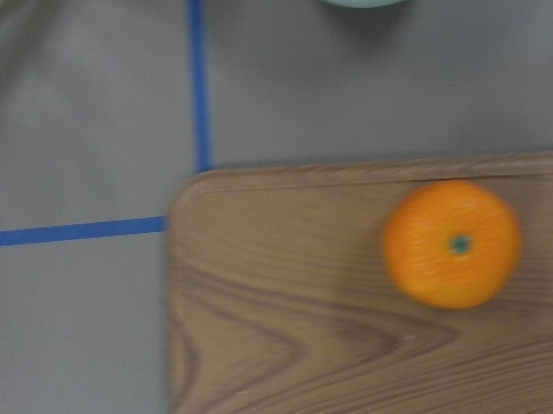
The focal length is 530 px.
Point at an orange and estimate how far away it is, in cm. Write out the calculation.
Pixel: (453, 234)
Edges: (384, 243), (521, 243)
Span in pixels = 521 - 384 = 137 px
Real span: about 6.8 cm
Depth = focal length * real span / span in pixels = 530 * 6.8 / 137 = 26.3 cm
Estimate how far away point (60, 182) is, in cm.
28.6
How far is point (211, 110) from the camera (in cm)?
28.0
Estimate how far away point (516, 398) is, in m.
0.27
